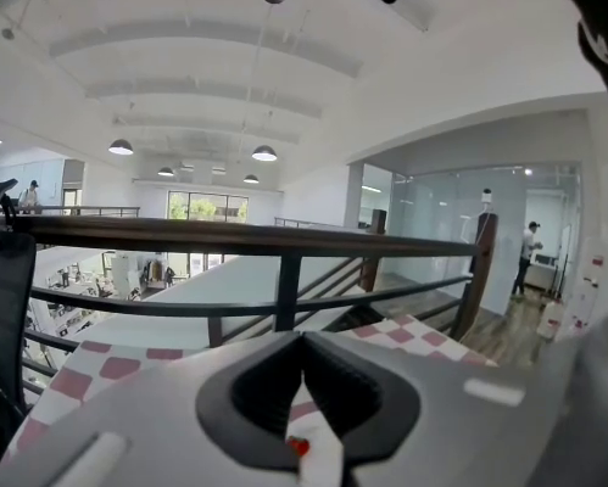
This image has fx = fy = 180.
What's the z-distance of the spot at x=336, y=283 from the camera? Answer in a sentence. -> Relative to the camera, the spot at x=336, y=283 sits at a depth of 7.8 feet.
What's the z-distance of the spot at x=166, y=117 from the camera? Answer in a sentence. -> Relative to the camera, the spot at x=166, y=117 sits at a depth of 10.6 feet.
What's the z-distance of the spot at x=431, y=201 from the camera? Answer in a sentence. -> Relative to the camera, the spot at x=431, y=201 sits at a depth of 11.2 feet.
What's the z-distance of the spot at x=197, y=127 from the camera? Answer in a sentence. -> Relative to the camera, the spot at x=197, y=127 sits at a depth of 11.7 feet.
